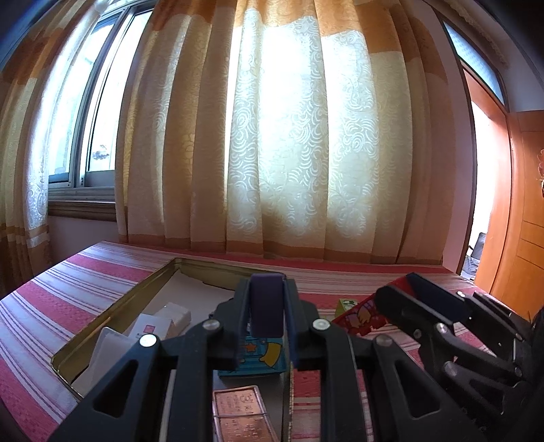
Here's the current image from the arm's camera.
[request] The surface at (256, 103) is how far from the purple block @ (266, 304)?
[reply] Looks like 45.3 centimetres.
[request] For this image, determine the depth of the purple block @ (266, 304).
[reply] Approximately 11.2 centimetres.
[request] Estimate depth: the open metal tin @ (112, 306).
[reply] 17.3 centimetres, roughly.
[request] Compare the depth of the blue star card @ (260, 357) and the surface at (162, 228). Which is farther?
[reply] The surface at (162, 228), by depth.
